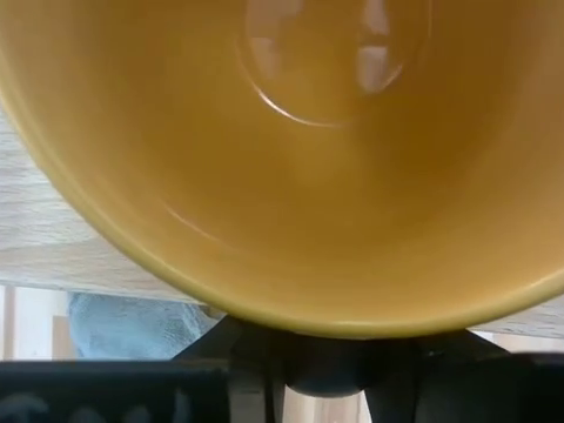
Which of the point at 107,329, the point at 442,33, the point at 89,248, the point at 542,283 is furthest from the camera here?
the point at 107,329

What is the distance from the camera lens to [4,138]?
157 mm

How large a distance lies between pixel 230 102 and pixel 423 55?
0.213ft

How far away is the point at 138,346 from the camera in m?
0.263

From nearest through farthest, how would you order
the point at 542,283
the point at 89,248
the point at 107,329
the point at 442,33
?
the point at 542,283
the point at 442,33
the point at 89,248
the point at 107,329

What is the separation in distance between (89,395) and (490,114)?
0.105 meters

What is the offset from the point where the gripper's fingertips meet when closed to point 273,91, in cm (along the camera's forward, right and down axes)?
(2.0, -1.2, -6.0)

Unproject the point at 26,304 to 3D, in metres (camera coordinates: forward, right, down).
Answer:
(0.315, -0.216, 0.079)

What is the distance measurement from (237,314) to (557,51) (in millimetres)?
94

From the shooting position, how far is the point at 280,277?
6.9 cm

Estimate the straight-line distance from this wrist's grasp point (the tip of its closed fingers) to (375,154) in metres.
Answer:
0.041

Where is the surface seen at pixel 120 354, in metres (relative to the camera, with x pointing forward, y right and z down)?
(0.265, -0.114, 0.100)

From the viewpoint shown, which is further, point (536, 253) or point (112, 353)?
point (112, 353)

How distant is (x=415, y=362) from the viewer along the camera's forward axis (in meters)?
0.067

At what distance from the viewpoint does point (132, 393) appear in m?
0.036

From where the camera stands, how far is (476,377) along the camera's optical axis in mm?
50

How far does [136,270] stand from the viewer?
15.5 centimetres

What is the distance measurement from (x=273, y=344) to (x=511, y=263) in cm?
4.8

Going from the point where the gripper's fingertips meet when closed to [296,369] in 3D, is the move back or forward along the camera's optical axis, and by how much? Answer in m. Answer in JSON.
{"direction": "back", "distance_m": 0.020}

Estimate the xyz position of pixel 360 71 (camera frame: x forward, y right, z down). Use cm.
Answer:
(13.0, 2.7, -4.8)

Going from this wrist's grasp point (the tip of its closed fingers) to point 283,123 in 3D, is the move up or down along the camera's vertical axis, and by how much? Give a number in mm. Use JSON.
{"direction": "up", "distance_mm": 48}

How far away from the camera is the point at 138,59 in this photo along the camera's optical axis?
9.1 centimetres

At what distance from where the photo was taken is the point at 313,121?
12.9 centimetres

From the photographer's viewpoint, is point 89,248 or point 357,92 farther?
point 89,248

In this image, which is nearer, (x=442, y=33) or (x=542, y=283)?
(x=542, y=283)
